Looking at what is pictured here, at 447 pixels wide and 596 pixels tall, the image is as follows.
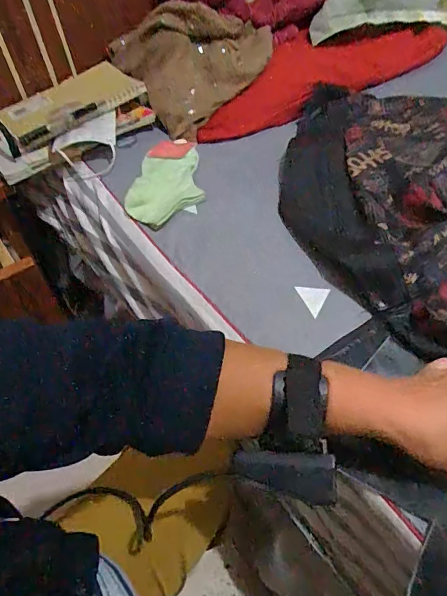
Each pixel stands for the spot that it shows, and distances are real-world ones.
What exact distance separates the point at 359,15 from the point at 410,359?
0.675 m

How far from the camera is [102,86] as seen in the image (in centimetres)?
66.9

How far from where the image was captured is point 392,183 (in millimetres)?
535

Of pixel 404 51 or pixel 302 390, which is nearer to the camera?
pixel 302 390

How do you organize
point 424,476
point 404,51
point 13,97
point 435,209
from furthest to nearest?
point 404,51
point 13,97
point 435,209
point 424,476

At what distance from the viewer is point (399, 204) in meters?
0.526

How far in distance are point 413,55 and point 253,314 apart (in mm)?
697

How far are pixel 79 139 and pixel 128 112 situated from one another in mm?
85

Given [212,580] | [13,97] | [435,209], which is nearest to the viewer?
[435,209]

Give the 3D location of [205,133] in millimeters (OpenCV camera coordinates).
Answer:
(-28, -258, 675)

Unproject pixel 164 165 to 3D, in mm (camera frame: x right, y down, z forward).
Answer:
(-82, -185, 602)

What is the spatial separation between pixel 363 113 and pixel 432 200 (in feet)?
0.839

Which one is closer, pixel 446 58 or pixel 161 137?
pixel 161 137

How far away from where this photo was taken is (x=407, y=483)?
1.052 ft

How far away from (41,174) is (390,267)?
48.6 cm

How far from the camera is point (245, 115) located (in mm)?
699

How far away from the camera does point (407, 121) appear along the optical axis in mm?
686

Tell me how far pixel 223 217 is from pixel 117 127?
231 mm

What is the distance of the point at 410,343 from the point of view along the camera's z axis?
0.391m

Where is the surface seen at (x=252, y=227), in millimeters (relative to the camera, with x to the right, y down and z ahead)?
(37, -88, 541)

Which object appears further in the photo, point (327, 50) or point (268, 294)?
point (327, 50)

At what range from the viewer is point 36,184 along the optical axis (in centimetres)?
63.4

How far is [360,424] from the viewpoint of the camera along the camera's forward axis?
0.927 ft
